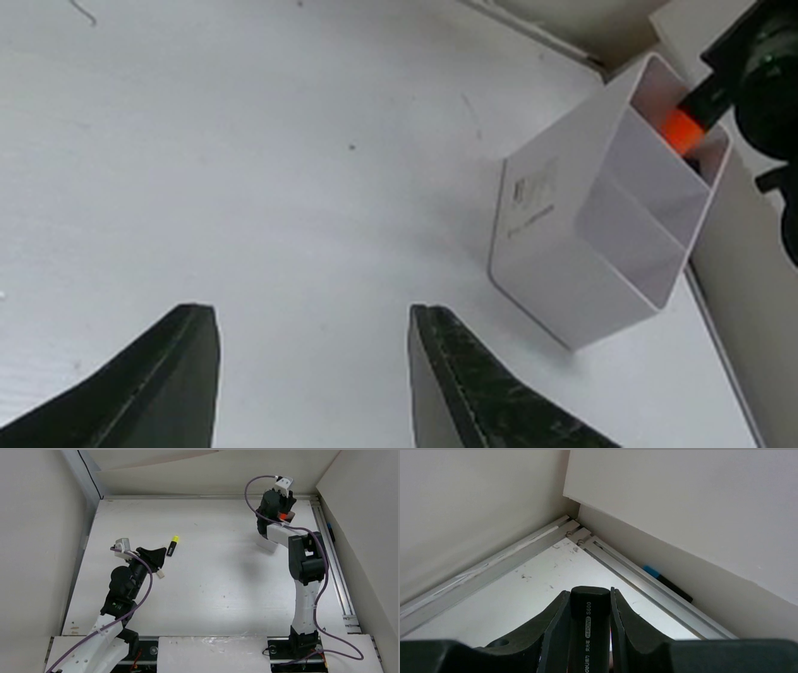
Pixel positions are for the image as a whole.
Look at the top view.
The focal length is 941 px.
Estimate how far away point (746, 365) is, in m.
0.867
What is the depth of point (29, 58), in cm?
43.9
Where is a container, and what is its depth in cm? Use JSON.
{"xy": [609, 219], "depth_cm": 61.5}
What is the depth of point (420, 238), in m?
0.587
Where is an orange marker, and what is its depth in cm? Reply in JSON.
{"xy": [677, 128], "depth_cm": 64.7}
